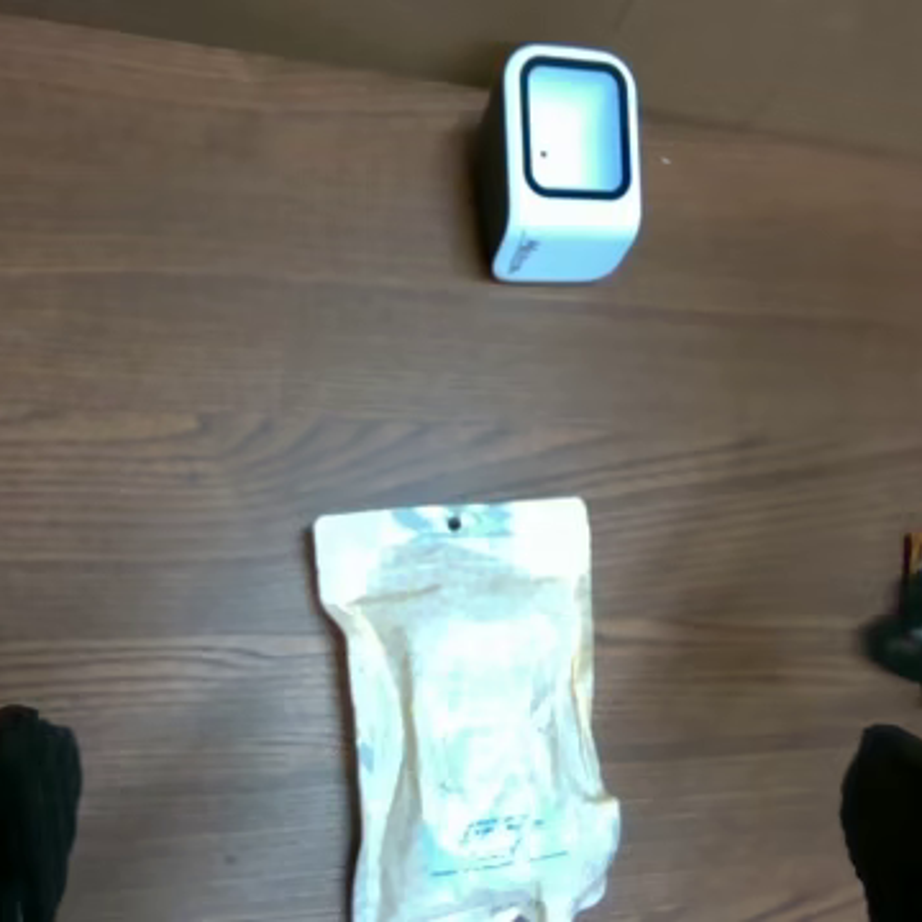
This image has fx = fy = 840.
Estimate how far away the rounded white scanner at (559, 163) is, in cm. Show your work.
True size ≈ 10.2 cm
Opposite edges: (477, 163), (638, 163)
Size in pixels = 638 - 477 = 161 px
Depth = focal length * true size / size in pixels = 840 * 10.2 / 161 = 53.2 cm
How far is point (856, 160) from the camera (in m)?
0.679
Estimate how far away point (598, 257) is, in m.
0.533
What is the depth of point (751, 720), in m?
0.513
